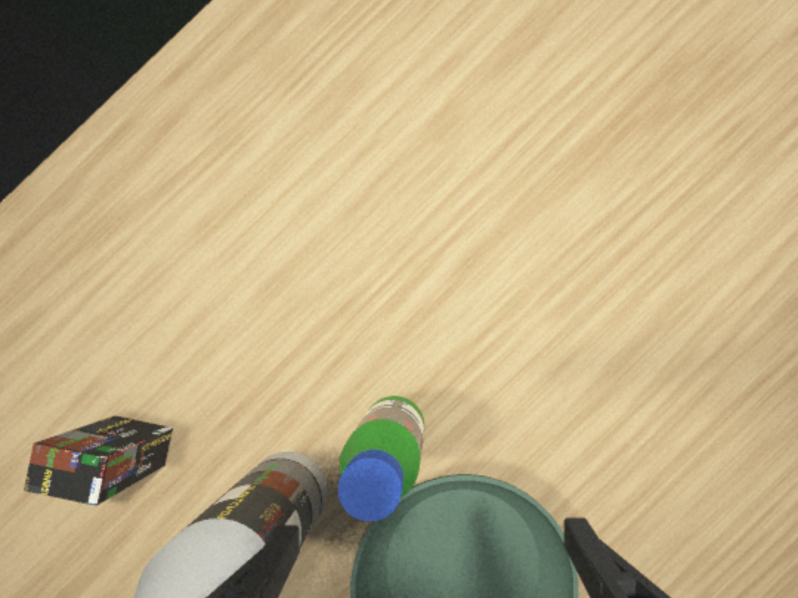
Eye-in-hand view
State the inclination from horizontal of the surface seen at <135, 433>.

90°.

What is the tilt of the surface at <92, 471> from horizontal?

0°.

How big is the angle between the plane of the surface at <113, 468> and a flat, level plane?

90°.

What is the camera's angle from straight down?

5°.

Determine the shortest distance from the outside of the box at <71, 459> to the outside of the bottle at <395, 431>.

5.3 inches.

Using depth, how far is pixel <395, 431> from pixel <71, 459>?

7.4 inches.

